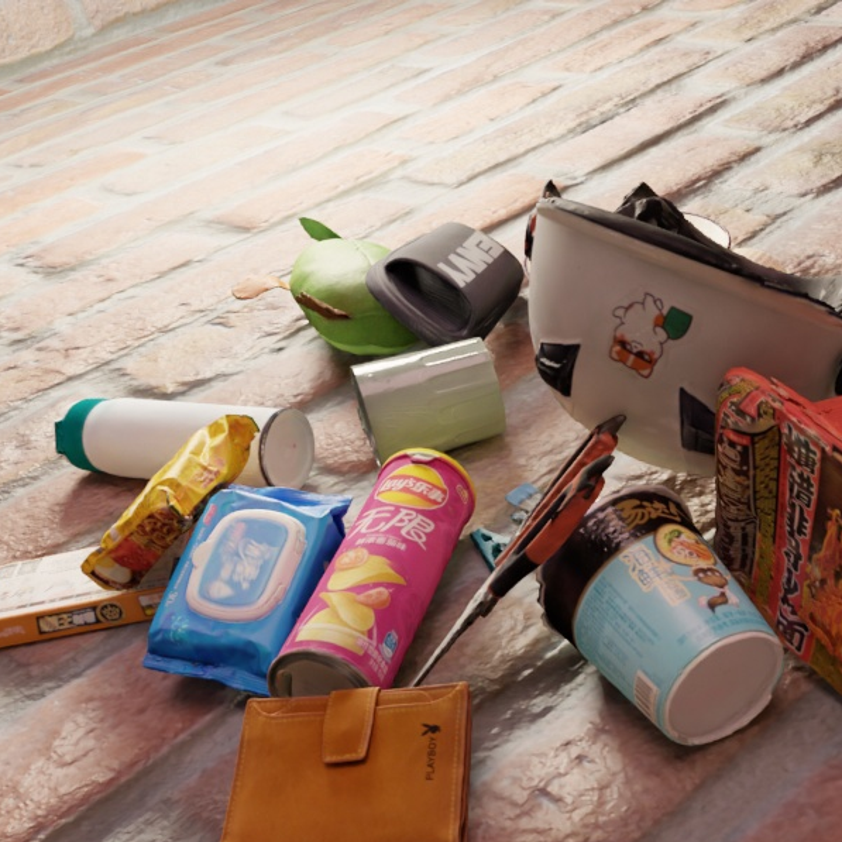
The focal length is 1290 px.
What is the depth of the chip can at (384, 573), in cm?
82.1
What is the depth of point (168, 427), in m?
1.004
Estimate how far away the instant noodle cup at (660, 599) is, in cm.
72.1
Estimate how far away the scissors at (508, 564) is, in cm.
72.3
